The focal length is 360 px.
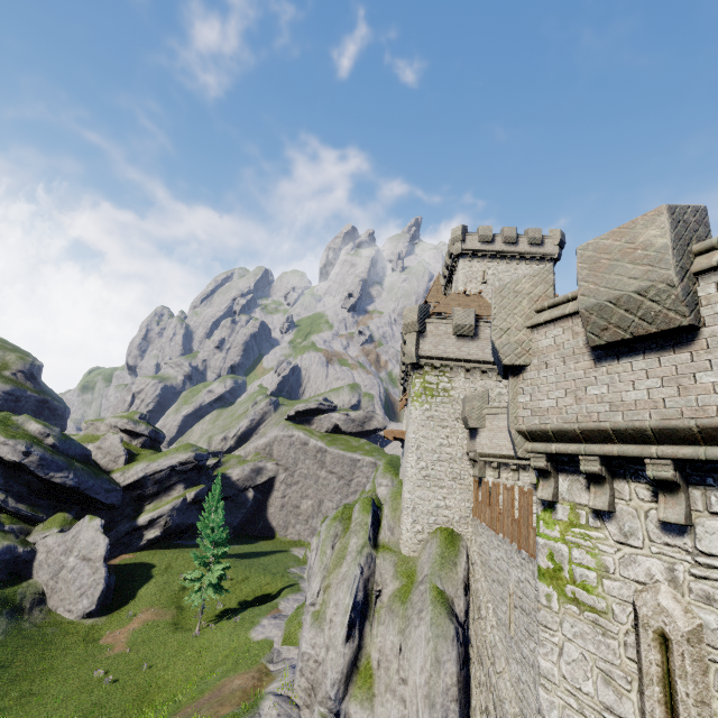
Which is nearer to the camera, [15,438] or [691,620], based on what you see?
[691,620]

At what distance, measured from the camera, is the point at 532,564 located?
12.0m

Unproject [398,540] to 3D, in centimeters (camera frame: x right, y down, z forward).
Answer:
(245, 1116, 2211)

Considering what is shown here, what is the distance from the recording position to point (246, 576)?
4203 cm

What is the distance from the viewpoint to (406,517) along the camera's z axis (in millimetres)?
21625

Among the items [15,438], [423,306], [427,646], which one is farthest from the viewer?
[15,438]

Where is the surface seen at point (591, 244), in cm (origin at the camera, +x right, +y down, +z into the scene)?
(391, -193, 603)

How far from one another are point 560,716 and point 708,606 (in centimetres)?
320

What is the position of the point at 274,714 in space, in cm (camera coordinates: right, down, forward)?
(-383, 1604, 1622)

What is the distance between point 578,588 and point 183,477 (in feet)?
177

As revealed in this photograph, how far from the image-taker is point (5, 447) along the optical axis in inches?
1490

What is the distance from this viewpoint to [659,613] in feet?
16.1

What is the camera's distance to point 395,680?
15773 millimetres

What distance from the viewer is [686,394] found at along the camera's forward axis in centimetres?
485

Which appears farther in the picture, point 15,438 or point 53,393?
point 53,393

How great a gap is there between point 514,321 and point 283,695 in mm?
21216

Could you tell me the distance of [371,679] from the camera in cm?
1634

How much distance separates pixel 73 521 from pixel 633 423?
54.2 m

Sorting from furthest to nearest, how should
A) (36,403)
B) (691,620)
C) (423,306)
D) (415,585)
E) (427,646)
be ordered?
(36,403) > (423,306) > (415,585) > (427,646) > (691,620)

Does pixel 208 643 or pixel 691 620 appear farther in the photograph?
pixel 208 643

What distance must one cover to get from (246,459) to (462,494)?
52128mm

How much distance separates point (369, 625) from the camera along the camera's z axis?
18.1 m

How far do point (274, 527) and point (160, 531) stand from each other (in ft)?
61.5
